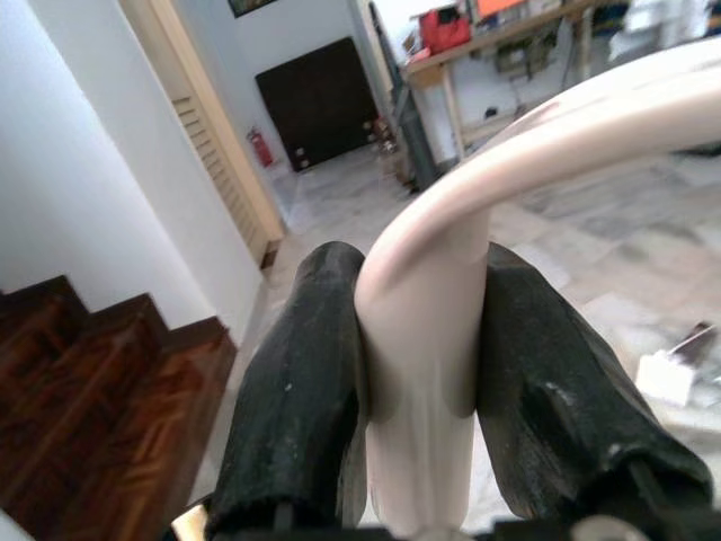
**Question:** depth of the point at column 676, row 386
Use a full sentence.
**Answer:** Seen from the camera, the point at column 676, row 386 lies at a depth of 94.2 centimeters.

**Question:** depth of the point at column 356, row 504
Use a full sentence.
**Answer:** Seen from the camera, the point at column 356, row 504 lies at a depth of 6.1 centimeters.

**Question:** depth of the point at column 452, row 429
Use a full sentence.
**Answer:** Seen from the camera, the point at column 452, row 429 lies at a depth of 8.4 centimeters.

**Question:** depth of the point at column 603, row 510
Use a full sentence.
**Answer:** Seen from the camera, the point at column 603, row 510 lies at a depth of 6.5 centimeters.

**Question:** depth of the point at column 441, row 361
Use a full sentence.
**Answer:** Seen from the camera, the point at column 441, row 361 lies at a depth of 7.2 centimeters.

**Question:** depth of the point at column 491, row 293
Use a full sentence.
**Answer:** Seen from the camera, the point at column 491, row 293 lies at a depth of 7.2 centimeters.

**Question:** From where this photo was taken, how far away is the point at column 616, row 499? Use a full sentence.
**Answer:** The distance between the camera and the point at column 616, row 499 comes out to 6.3 centimeters.

**Question:** How far would I have to move to get from the point at column 676, row 386 to the point at column 452, row 429 in a straight line? Use a full sentence.
**Answer:** The distance separating the point at column 676, row 386 and the point at column 452, row 429 is roughly 109.5 centimeters.

